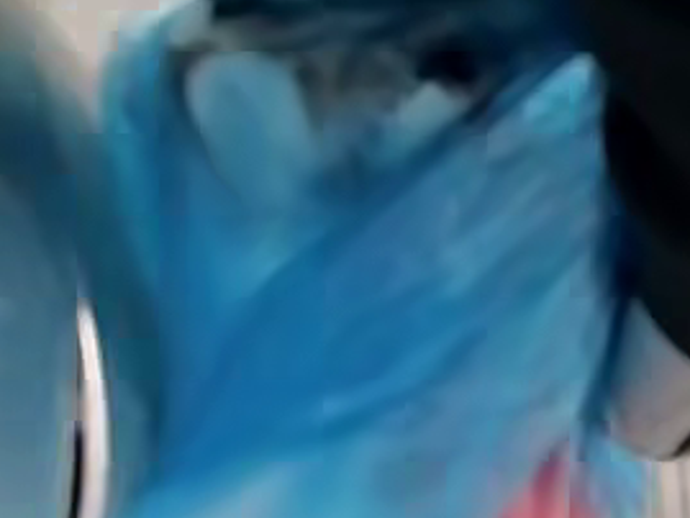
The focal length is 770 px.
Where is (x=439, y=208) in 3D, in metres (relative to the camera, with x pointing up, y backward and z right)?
(0.005, -0.079, 0.010)

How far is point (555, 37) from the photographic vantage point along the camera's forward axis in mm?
72

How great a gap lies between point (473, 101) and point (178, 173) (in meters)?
0.033

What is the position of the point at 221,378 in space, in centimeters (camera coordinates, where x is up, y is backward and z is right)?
(-1.3, -8.8, -1.3)

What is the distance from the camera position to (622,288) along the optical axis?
0.078 m

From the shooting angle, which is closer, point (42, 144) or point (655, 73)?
point (655, 73)

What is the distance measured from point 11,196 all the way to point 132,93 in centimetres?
2.0

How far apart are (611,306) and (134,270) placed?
5.2cm

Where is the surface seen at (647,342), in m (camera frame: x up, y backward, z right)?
(-0.008, -0.073, 0.030)

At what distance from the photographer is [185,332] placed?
90 millimetres

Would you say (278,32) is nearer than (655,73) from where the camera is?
No

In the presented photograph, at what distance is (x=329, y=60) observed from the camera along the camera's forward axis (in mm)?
81

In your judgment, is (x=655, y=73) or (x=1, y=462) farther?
(x=1, y=462)

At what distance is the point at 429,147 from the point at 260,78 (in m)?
0.018

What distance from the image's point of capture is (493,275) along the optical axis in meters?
0.080

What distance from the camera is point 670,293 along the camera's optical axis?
0.066 meters

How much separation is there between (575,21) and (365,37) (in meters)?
0.022

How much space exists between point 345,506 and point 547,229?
0.124 ft

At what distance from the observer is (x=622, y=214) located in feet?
0.241

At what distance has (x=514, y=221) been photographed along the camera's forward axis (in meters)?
0.078

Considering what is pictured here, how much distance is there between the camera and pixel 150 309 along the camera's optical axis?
9.2 cm
